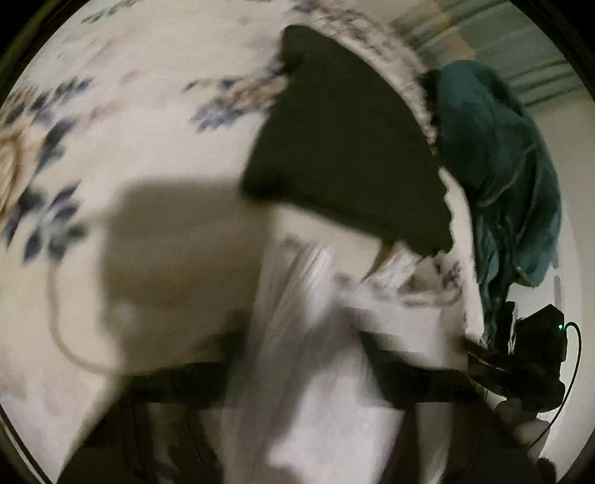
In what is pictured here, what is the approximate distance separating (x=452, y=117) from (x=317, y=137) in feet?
1.390

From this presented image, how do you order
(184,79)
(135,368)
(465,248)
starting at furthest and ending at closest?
1. (465,248)
2. (184,79)
3. (135,368)

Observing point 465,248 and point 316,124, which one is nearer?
point 316,124

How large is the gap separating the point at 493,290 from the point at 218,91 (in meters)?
0.780

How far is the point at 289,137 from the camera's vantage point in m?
0.182

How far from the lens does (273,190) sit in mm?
181

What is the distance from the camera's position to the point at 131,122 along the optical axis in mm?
129

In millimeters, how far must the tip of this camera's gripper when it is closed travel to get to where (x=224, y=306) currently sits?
61

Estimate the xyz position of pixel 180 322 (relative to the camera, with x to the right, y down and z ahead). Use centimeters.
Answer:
(-8.2, 4.8, 13.8)

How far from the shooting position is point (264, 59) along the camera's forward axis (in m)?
0.217

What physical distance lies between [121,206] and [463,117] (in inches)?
24.41

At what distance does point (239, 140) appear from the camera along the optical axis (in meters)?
0.185

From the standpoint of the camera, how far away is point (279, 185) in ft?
0.588

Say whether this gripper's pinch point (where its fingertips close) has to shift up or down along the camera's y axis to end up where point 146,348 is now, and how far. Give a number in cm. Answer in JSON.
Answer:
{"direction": "down", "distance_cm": 3.1}

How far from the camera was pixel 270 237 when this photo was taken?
189 mm

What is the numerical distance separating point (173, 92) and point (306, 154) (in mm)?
145

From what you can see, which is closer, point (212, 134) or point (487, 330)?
point (212, 134)

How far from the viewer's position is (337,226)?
0.234 meters

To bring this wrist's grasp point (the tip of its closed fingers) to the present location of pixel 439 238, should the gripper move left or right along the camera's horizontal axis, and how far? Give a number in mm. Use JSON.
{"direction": "right", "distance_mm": 190}

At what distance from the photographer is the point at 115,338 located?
4.26 inches

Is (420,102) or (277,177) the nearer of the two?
(277,177)

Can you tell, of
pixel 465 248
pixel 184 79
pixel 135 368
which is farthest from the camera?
pixel 465 248

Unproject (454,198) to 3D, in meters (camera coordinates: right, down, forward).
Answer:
(0.357, -0.124, 0.431)

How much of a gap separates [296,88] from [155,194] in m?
0.171

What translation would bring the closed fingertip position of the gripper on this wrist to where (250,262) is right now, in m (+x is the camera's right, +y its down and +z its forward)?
(-0.038, -0.027, 0.045)

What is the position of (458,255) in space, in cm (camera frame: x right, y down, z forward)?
(31.9, 0.7, 37.9)

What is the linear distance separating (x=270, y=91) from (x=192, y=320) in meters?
0.246
